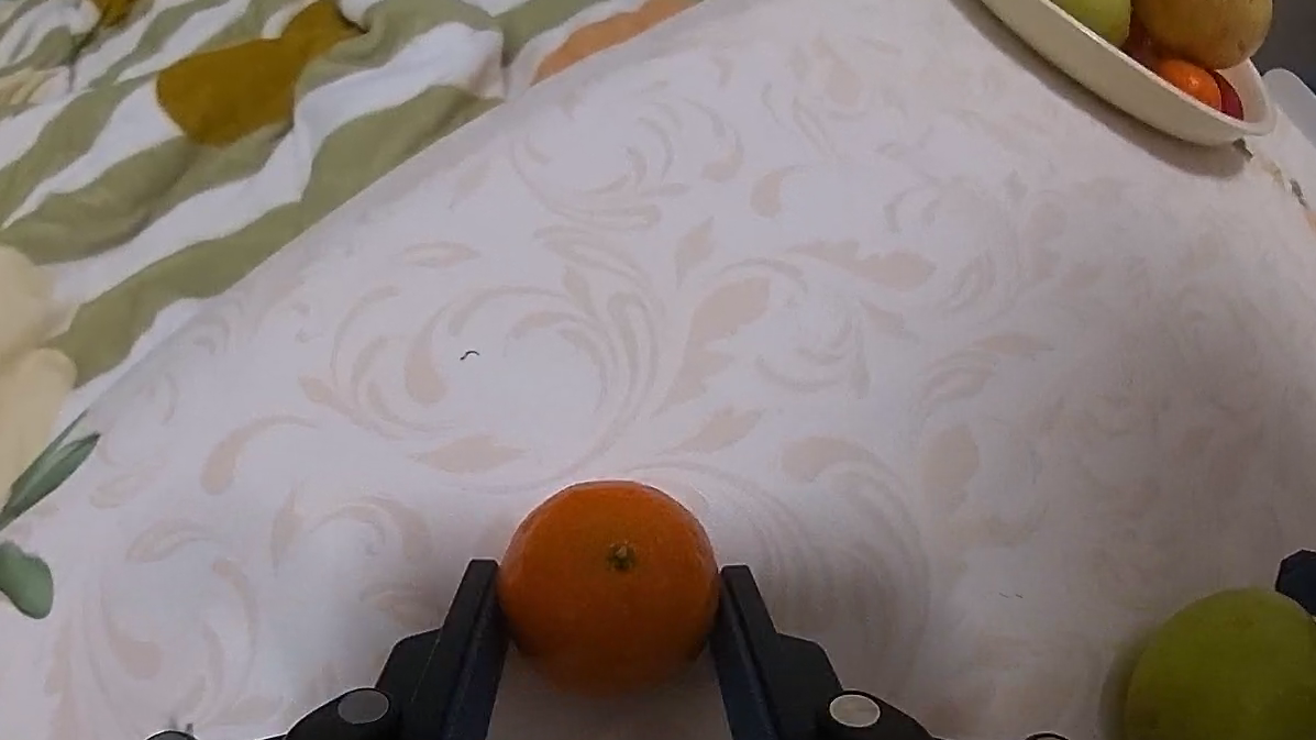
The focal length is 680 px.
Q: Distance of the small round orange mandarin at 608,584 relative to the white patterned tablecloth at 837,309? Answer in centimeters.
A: 9.5 cm
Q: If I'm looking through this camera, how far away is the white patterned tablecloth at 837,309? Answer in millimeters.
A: 157 mm
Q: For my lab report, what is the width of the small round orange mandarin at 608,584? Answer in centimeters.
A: 3.5 cm
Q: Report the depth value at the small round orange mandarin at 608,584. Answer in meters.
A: 0.098 m
